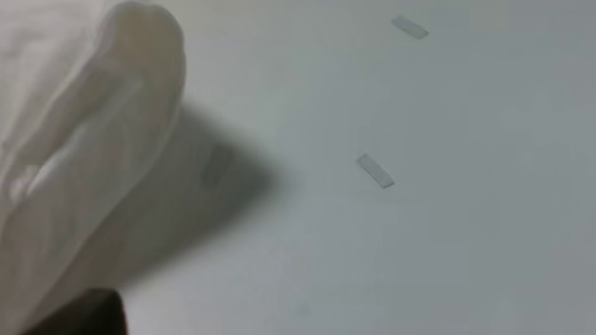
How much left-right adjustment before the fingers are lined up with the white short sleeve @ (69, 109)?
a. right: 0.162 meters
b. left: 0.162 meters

b

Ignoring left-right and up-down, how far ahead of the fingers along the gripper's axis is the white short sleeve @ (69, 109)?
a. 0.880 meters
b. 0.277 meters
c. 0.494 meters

b

